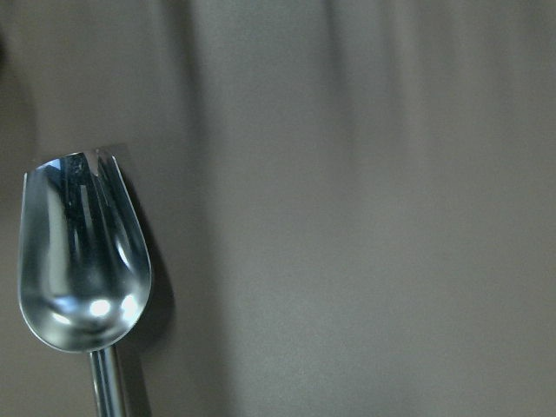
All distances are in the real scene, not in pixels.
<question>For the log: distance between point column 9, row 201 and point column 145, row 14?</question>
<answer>Approx. 7.3 inches</answer>
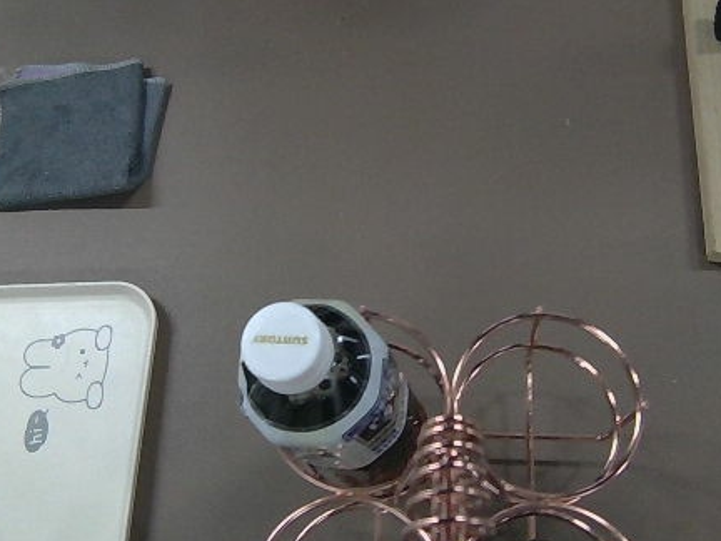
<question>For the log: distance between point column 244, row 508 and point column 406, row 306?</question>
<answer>Approx. 6.6 inches</answer>
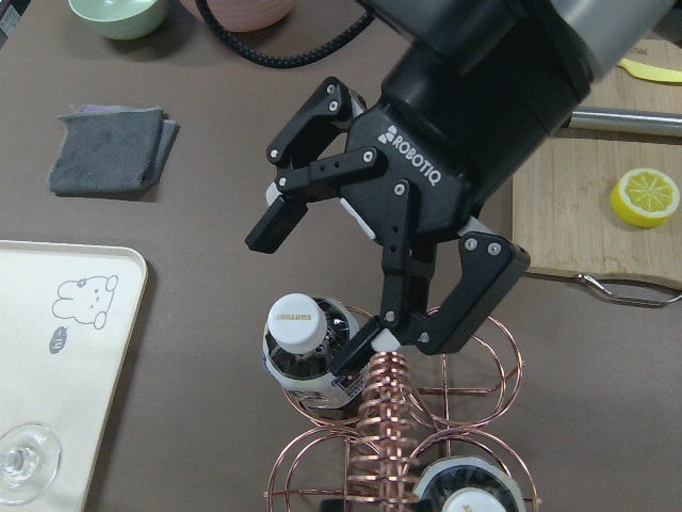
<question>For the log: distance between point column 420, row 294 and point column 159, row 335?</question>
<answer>Approx. 13.8 inches</answer>
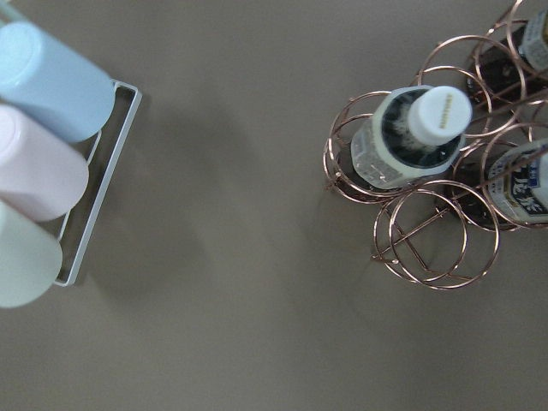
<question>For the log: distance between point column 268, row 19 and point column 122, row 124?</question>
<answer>Approx. 7.7 inches</answer>
